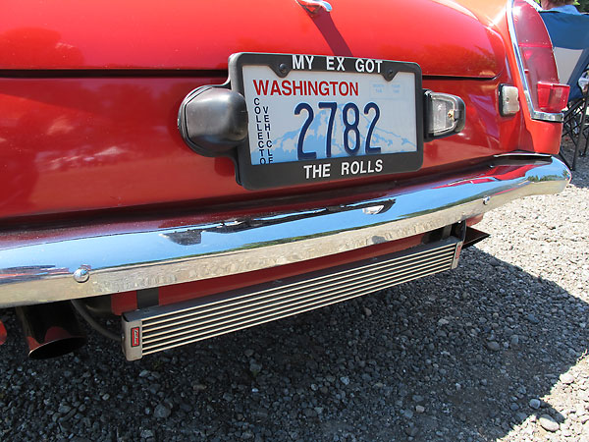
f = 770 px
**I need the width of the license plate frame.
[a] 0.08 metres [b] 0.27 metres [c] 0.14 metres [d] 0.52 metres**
[b] 0.27 metres

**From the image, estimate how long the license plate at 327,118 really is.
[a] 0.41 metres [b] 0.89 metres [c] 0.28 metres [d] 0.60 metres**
[c] 0.28 metres

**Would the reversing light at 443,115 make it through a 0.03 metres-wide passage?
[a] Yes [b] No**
[b] No

